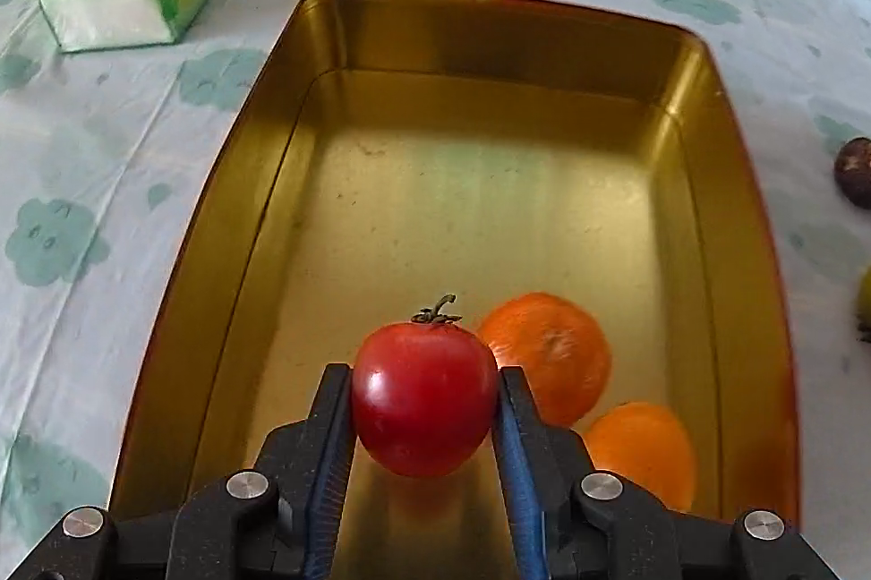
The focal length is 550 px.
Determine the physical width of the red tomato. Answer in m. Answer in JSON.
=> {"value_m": 0.034}
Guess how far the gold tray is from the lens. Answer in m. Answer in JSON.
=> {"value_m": 0.231}
